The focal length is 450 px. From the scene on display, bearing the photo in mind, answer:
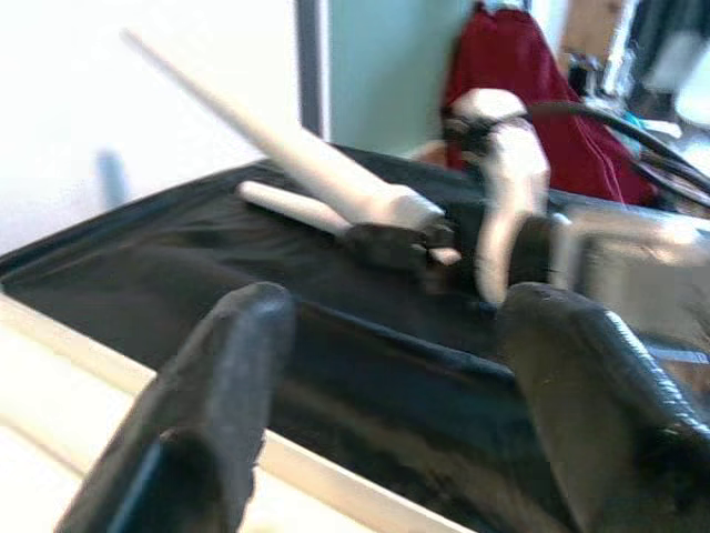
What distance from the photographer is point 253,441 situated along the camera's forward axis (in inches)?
2.81

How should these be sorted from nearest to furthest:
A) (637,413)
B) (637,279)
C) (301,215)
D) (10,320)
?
(637,413)
(637,279)
(10,320)
(301,215)

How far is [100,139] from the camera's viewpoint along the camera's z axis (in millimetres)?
495

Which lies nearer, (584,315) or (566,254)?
(584,315)

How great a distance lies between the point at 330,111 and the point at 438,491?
2.519ft

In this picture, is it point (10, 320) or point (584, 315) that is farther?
point (10, 320)

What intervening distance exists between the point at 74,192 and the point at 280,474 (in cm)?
42.7

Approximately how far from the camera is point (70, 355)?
272 millimetres

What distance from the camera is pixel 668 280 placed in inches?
7.70

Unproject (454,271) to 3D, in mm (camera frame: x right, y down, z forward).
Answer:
(55, 3, 263)

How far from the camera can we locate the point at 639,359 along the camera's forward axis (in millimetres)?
65

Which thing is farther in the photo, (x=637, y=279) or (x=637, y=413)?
(x=637, y=279)

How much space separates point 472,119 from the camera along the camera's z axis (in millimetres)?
236

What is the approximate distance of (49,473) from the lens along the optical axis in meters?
0.213

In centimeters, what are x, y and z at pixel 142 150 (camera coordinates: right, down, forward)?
(-26.2, -13.9, 53.9)

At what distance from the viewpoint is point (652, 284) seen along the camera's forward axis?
0.198 m

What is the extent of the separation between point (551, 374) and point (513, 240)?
165 millimetres

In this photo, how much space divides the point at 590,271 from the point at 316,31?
2.413 ft

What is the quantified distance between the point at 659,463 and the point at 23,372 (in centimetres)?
31.3

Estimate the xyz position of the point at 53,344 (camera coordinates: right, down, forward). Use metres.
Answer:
(-0.189, 0.048, 0.275)

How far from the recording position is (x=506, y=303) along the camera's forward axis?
0.098 meters

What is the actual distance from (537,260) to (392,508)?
0.135 m

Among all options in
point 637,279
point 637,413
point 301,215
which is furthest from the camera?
point 301,215
